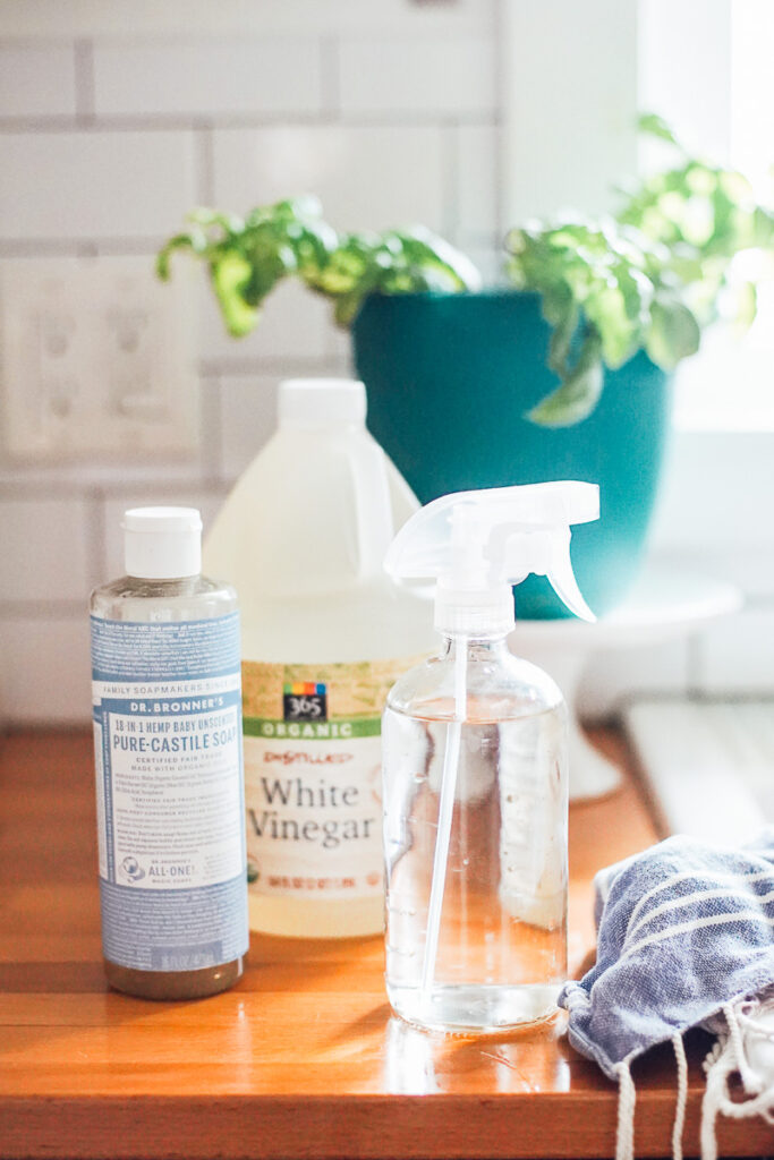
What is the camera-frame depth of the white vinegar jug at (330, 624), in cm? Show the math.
Edge pixels: (291, 378), (362, 936)
Real size parallel to the image plane ~ 26.2 cm
Size in pixels = sqrt((362 - 291)**2 + (936 - 378)**2) = 562 px
Focal length ~ 2370 px
Distance = focal length * real size / size in pixels = 2370 * 26.2 / 562 = 110.5 cm
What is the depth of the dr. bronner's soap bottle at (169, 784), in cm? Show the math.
Edge pixels: (160, 505), (175, 1001)
Real size parallel to the image plane ~ 21.3 cm
Size in pixels = sqrt((175 - 160)**2 + (1001 - 505)**2) = 496 px
Distance = focal length * real size / size in pixels = 2370 * 21.3 / 496 = 101.8 cm
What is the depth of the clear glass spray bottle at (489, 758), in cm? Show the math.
Edge pixels: (496, 487), (458, 1032)
Real size parallel to the image plane ~ 23.7 cm
Size in pixels = sqrt((496 - 458)**2 + (1032 - 487)**2) = 546 px
Distance = focal length * real size / size in pixels = 2370 * 23.7 / 546 = 102.9 cm
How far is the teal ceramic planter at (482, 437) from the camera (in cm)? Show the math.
Edge pixels: (356, 317), (653, 507)
Real size parallel to the image plane ~ 17.8 cm
Size in pixels = sqrt((653 - 356)**2 + (507 - 317)**2) = 353 px
Distance = focal length * real size / size in pixels = 2370 * 17.8 / 353 = 119.5 cm
